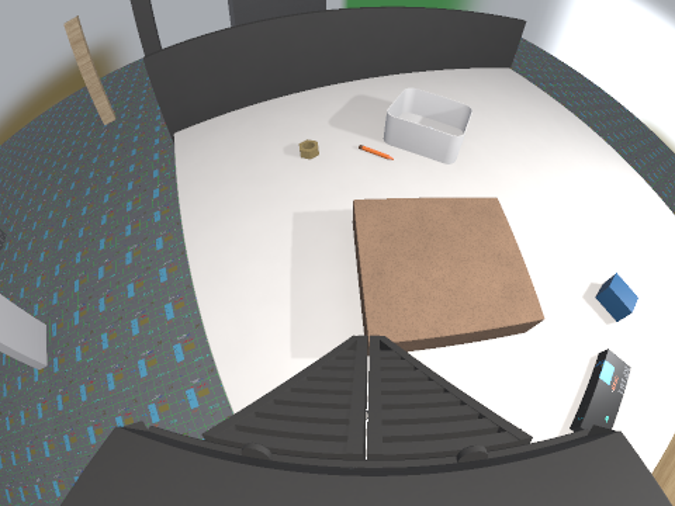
**Give the depth of the box at pixel (440, 271) relative to the camera. A rough figure will do. Use a full sentence.**
Measured from the camera, the box at pixel (440, 271) is 39 cm away.

**Not the pixel distance, the real one: how far is the block at pixel (616, 297) from the box at pixel (440, 271)? A rough figure will do. Use a full sentence.**
The distance of the block at pixel (616, 297) from the box at pixel (440, 271) is about 35 cm.

**Now find how far the nut at pixel (308, 145) is from the pen at pixel (376, 152). A rough figure will do. Use a full sentence.**
Taking depth into account, the pen at pixel (376, 152) and the nut at pixel (308, 145) are 14 cm apart.

**Taking depth into account, what's the distance between the spot at pixel (488, 284) and the bin at pixel (428, 115)? A rough figure will do. Use a full sentence.**
The actual distance between the spot at pixel (488, 284) and the bin at pixel (428, 115) is close to 49 cm.

**If you measured from the camera, would the block at pixel (616, 297) or the nut at pixel (308, 145) be closer? Use a full sentence.**
Of the block at pixel (616, 297) and the nut at pixel (308, 145), nearest the camera position is the block.

**Which has more distance from the camera: the spot at pixel (488, 284) or the pen at pixel (376, 152)? Use a full sentence.**
Given the pen at pixel (376, 152) and the spot at pixel (488, 284), the farther one from the lens is the pen at pixel (376, 152).

**Which of the bin at pixel (428, 115) and the spot at pixel (232, 189) is at the greater distance from the camera? Use a full sentence.**
Measured from the camera, the farther of the bin at pixel (428, 115) and the spot at pixel (232, 189) is the bin at pixel (428, 115).

